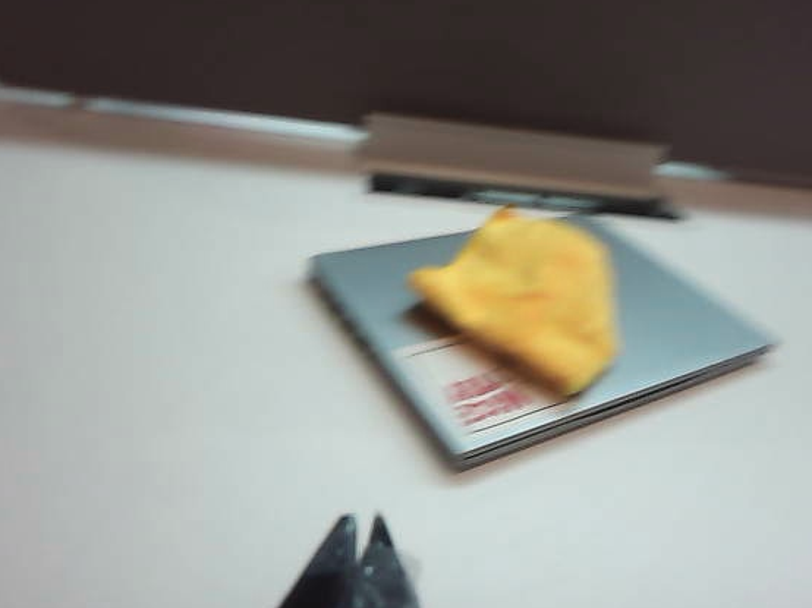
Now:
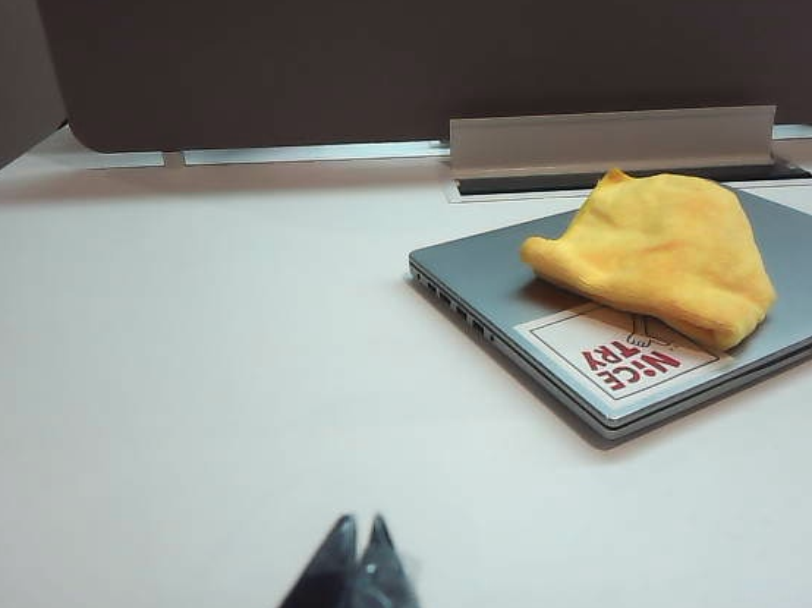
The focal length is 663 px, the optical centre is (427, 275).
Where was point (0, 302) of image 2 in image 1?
out of view
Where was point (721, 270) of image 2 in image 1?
[577, 322]
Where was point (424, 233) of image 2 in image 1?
[327, 230]
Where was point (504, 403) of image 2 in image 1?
[374, 422]
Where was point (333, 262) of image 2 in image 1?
[235, 252]
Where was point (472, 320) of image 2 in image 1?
[358, 336]
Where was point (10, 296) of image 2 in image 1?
out of view
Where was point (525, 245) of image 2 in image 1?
[413, 276]
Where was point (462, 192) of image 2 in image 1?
[372, 187]
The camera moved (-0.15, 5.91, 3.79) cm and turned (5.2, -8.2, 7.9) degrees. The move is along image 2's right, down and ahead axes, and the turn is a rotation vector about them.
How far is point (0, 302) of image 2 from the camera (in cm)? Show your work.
Match in image 1: out of view, so can't triangulate
Depth: about 49.3 cm
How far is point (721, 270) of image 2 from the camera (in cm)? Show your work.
Match in image 1: (577, 322)
Lens distortion: small
With the camera's turn undone = (577, 322) rotated by (-5.2, 8.2, -7.9) degrees = (692, 357)
Disparity in y = 357 - 270 = 87 px
Pixels from centre = 357 - 275 = 82 px
Depth = (focal length * move down - pixels from centre * move ahead) / disparity = (663 * 5.91 - 82 * 3.79) / 87 = (3918.33 - 310.78) / 87 = 3607.55 / 87 = 41.5 cm
